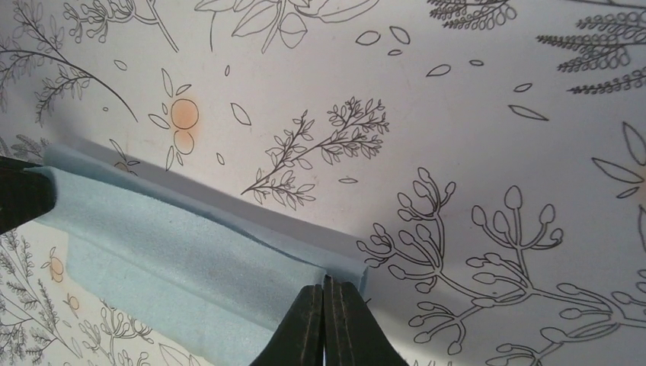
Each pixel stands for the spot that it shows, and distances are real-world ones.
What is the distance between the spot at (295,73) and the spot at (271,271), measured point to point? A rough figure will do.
approximately 6 cm
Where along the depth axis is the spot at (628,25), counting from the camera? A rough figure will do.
approximately 7 cm
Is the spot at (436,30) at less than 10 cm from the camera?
yes
